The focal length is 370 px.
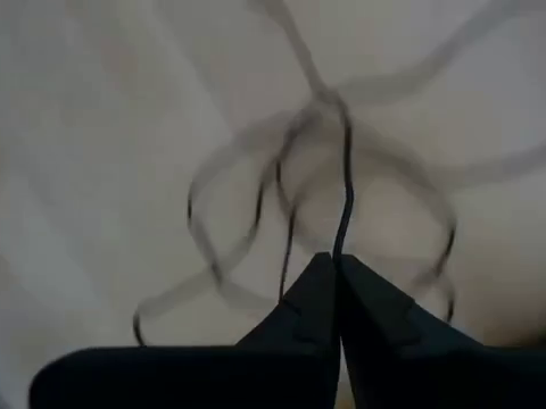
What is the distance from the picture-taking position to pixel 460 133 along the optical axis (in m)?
0.192

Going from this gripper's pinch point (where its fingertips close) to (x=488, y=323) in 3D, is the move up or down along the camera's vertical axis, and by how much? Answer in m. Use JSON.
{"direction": "down", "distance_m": 0.051}

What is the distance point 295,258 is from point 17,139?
7.17 inches

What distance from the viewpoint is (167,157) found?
0.223m

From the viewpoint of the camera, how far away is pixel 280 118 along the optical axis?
0.680 ft

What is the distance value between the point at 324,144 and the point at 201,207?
81mm

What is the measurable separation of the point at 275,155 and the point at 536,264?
161 millimetres

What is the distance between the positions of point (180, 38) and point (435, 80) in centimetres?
14.0

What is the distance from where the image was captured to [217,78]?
209 millimetres

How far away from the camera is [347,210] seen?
0.688 feet

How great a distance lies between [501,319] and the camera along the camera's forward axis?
20.7 cm

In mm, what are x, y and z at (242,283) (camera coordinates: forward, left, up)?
(230, 18, -49)

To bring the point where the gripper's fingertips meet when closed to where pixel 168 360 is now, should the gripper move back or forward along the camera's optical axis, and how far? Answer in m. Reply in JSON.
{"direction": "back", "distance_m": 0.072}

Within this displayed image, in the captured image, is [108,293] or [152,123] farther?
[108,293]

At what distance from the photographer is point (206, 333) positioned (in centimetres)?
24.1

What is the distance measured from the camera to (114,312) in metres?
0.249

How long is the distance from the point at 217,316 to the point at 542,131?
0.215 metres

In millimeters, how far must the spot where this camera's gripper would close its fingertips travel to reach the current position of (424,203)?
117

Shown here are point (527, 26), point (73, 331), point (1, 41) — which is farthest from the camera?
point (73, 331)

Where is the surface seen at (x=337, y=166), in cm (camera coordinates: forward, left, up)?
(20.7, -3.6, 2.1)

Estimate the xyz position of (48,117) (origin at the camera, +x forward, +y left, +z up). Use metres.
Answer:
(0.230, 0.132, 0.051)

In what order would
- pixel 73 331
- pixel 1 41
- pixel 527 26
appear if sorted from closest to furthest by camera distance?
pixel 527 26, pixel 1 41, pixel 73 331

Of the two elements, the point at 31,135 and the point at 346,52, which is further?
the point at 31,135

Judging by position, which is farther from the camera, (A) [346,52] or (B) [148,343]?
(B) [148,343]

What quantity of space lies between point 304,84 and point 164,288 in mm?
150

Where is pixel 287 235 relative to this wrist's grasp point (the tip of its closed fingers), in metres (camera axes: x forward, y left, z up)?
(0.112, 0.011, 0.001)

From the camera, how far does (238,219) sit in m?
0.223
